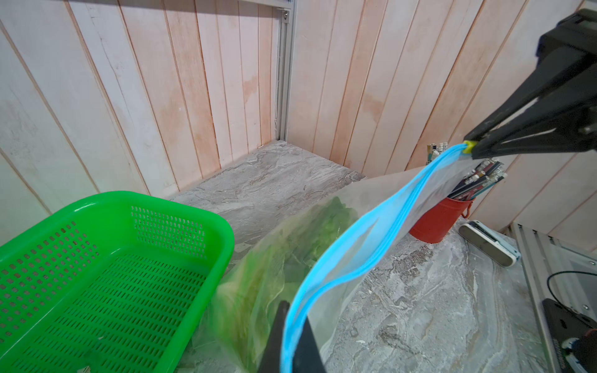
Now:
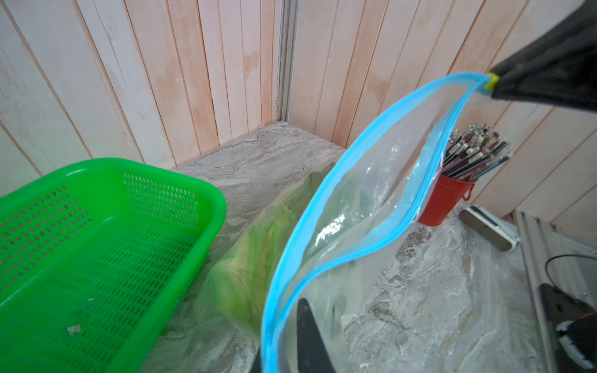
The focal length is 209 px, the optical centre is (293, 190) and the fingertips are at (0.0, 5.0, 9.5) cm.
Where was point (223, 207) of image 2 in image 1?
[231, 238]
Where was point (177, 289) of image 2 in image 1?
[191, 325]
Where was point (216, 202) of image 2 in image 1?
[224, 233]
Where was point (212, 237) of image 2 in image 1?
[222, 270]
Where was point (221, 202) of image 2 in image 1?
[229, 233]
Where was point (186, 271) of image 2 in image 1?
[199, 305]
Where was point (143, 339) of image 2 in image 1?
out of view
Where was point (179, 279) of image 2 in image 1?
[194, 315]
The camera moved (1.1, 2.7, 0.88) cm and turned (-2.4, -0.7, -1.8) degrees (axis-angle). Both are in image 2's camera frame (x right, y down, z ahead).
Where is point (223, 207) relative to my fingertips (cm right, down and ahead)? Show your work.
Same point in image 1: (231, 238)
Lens distortion: small, but non-square pixels can throw off triangulation
Depth by eye ≈ 29.4 cm
Right of the camera = (x − centre x) × depth ÷ focal length = (223 − 293) × 29.4 ÷ 209 = -9.8 cm
Down from the camera = (y − centre y) × depth ÷ focal length = (207 − 190) × 29.4 ÷ 209 = 2.4 cm
Offset = (right, down, depth) − fingertips = (-9.8, 2.4, 29.4) − (0.0, 5.0, 9.5) = (-9.8, -2.6, 19.9) cm
Would the fingertips close on that exact spot? no
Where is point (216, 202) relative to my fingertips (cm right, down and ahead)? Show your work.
Same point in image 1: (224, 233)
Lens distortion: small, but non-square pixels can throw off triangulation
Depth by eye ≈ 29.8 cm
Right of the camera = (x − centre x) × depth ÷ focal length = (216 − 293) × 29.8 ÷ 209 = -11.0 cm
Down from the camera = (y − centre y) × depth ÷ focal length = (202 − 190) × 29.8 ÷ 209 = 1.7 cm
Offset = (right, down, depth) − fingertips = (-11.0, 1.7, 29.8) − (0.0, 5.0, 9.5) = (-11.0, -3.3, 20.3) cm
Would the fingertips close on that exact spot? no
